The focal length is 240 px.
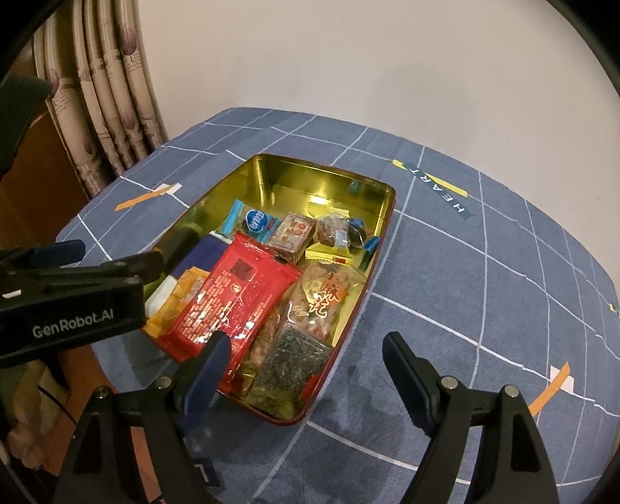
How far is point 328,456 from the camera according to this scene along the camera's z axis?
13.3 cm

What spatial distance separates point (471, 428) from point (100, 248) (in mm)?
491

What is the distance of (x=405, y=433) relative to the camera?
139 mm

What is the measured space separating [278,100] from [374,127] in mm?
254

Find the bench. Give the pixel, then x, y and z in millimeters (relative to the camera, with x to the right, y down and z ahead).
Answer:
(465,310), at (161, 43, 198)

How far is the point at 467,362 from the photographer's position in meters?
0.167

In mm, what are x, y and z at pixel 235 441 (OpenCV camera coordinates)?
(-52, 130, 138)

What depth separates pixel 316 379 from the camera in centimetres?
13.3

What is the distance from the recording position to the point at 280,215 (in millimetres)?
270

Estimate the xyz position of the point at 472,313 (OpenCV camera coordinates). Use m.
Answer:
(0.169, 0.047, 0.195)

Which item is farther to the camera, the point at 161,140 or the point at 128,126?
the point at 161,140

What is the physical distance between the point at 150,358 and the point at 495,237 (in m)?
0.440

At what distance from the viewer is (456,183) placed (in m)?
0.329

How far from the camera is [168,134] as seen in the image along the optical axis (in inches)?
31.87

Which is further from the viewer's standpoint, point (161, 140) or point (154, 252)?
point (161, 140)

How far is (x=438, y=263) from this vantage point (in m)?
0.232

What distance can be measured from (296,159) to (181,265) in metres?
0.173

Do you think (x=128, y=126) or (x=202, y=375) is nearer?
(x=202, y=375)
